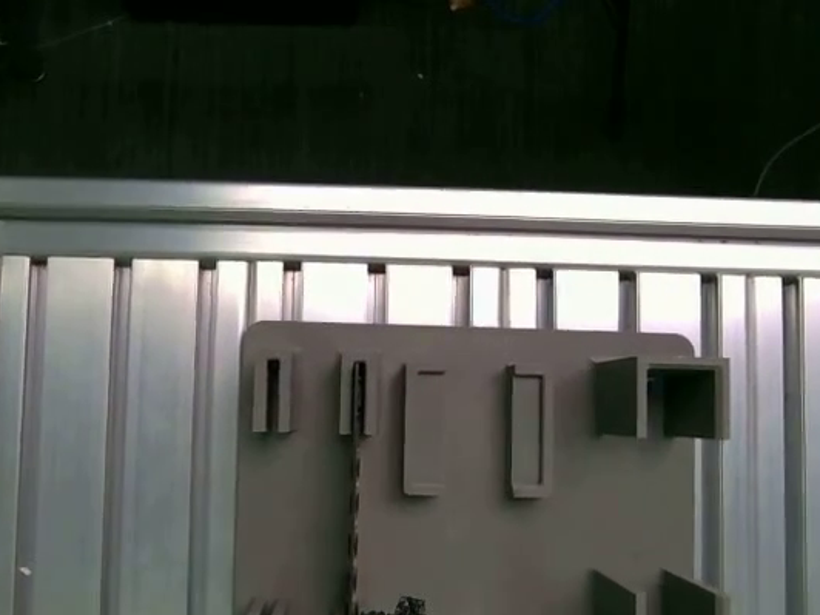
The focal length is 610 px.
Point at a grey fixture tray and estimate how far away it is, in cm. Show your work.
Pixel: (526, 469)
Edges: (237, 519), (692, 533)
Size in pixels = √((692 − 237)² + (533 − 519)²) = 455 px
Real size ≈ 20.7 cm
Distance = focal length × real size / size in pixels = 610 × 20.7 / 455 = 27.8 cm
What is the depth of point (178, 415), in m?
0.281
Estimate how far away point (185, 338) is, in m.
0.283
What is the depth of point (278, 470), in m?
0.276
